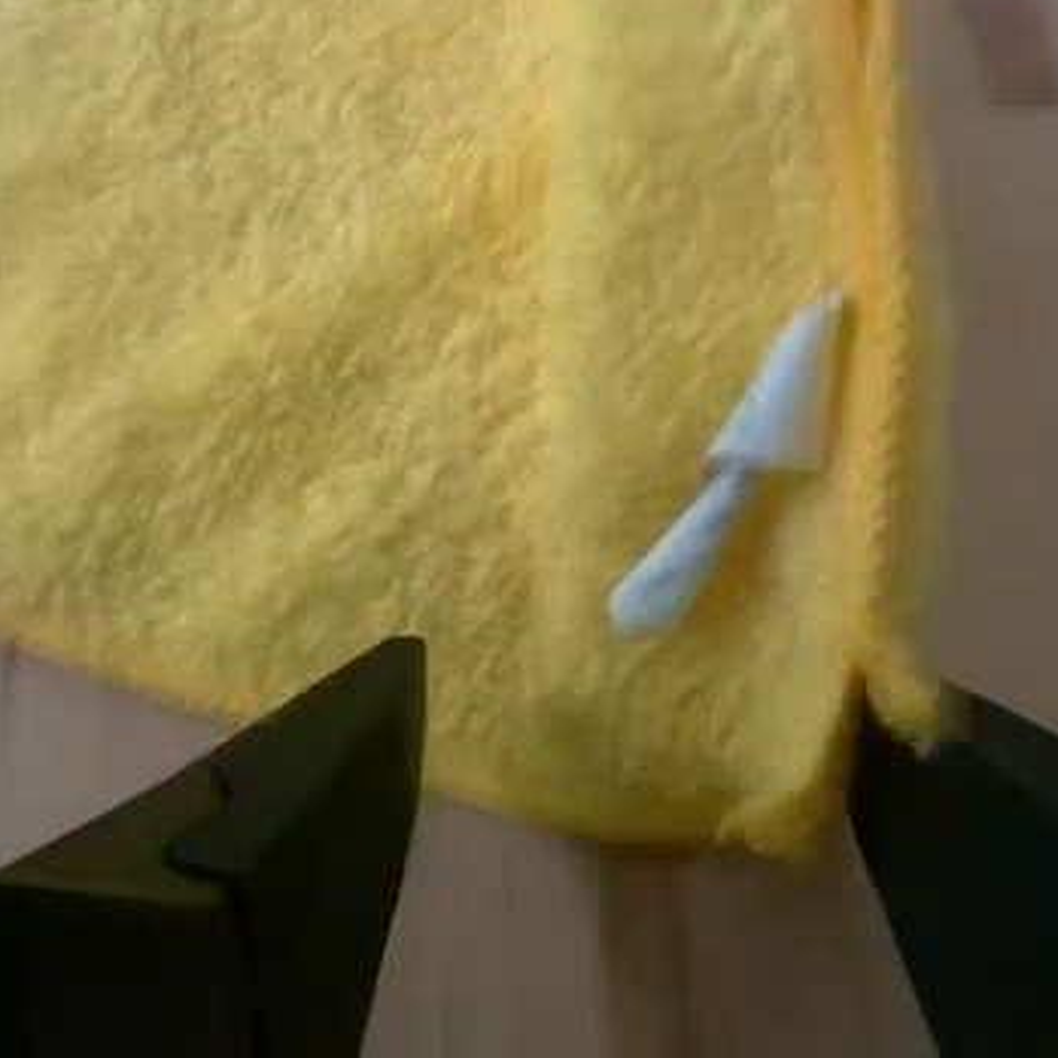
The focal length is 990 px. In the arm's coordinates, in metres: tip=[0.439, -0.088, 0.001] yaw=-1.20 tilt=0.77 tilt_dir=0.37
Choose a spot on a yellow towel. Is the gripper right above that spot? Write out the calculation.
Yellow towel: pixel (190, 302)
Spot straight below the gripper: (646, 694)
Gap right in the picture ≈ -0.064 m
Gap up in the picture ≈ 0.060 m
Picture right, in the arm's axes = (cos(yaw), sin(yaw)) = (cos(-1.20), sin(-1.20)) = (0.362, -0.932)
Picture up, in the arm's axes = (-sin(yaw), cos(yaw)) = (0.932, 0.362)
Move = gap right × picture right + gap up × picture up = -0.064 × (0.362, -0.932) + 0.060 × (0.932, 0.362) = (0.033, 0.081) m
Target = tip + move = (0.439, -0.088) + (0.033, 0.081) = (0.472, -0.007) m
Distance to move = √(0.033² + 0.081²) = 0.087 m
Lined up (within 0.02 m)? 0.087 ≥ 0.02, so no
